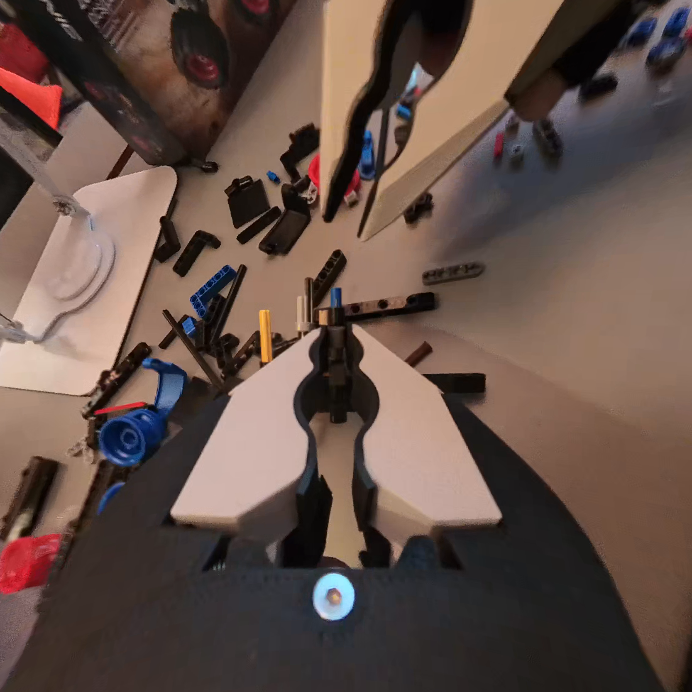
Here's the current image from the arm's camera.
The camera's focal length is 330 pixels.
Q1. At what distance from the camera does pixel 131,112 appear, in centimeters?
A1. Looks like 27.3 centimeters.

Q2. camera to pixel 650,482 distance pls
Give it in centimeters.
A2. Its depth is about 13.1 centimeters.

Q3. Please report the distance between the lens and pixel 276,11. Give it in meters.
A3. It's roughly 0.333 meters from the lens.

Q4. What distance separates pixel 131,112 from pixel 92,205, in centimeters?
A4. I get 12.4 centimeters.

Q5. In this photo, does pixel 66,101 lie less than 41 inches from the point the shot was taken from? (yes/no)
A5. no

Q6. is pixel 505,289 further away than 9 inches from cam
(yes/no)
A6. no

